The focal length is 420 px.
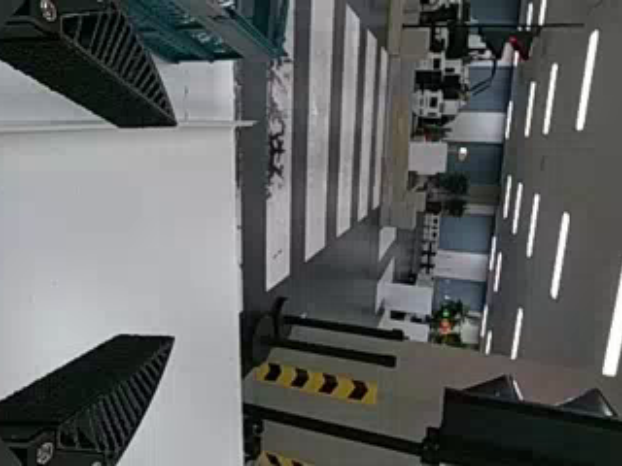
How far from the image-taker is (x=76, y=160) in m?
0.450

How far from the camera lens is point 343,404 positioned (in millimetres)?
2648

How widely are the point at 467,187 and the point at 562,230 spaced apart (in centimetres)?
691.3

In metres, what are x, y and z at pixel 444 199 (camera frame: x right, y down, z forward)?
(4.095, -1.046, 12.830)

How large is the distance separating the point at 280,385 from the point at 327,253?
1.616m

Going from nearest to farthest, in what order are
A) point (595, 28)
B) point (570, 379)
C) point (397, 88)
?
point (570, 379)
point (595, 28)
point (397, 88)

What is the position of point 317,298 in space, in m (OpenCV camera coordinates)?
(0.067, 0.609, 3.952)

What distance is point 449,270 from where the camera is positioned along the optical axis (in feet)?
42.126

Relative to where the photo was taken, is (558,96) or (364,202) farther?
(558,96)

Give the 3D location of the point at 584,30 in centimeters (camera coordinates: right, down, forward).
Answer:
(392.7, -292.5, 587.8)

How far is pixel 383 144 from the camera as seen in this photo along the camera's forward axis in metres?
6.477

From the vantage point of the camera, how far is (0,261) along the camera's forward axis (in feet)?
1.269

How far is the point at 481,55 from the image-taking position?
34.717 feet

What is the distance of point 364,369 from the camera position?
9.128 ft

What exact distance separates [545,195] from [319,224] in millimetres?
5535

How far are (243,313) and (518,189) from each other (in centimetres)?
967.4

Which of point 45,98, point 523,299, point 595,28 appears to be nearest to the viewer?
point 45,98

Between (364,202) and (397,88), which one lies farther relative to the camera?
(397,88)

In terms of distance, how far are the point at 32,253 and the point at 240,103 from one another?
1.965 metres

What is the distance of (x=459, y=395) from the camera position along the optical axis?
5.643ft

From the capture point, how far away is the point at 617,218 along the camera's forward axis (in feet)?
13.299

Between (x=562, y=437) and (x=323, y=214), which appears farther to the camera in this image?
(x=323, y=214)

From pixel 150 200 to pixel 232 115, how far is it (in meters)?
0.235
